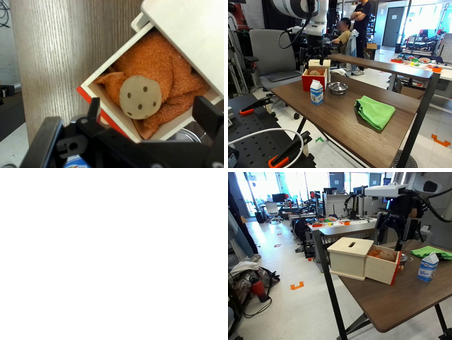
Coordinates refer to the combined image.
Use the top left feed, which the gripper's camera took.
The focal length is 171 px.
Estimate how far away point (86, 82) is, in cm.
19.6
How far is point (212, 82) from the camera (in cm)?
18.0
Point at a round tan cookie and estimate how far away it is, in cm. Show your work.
Pixel: (140, 97)
Edge pixels: (140, 75), (140, 119)
Size in the image = 119 - 75 = 44 px
Real size ~ 5.3 cm
Depth = focal length * real size / size in the image = 171 * 5.3 / 44 = 20.6 cm
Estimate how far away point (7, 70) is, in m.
1.009
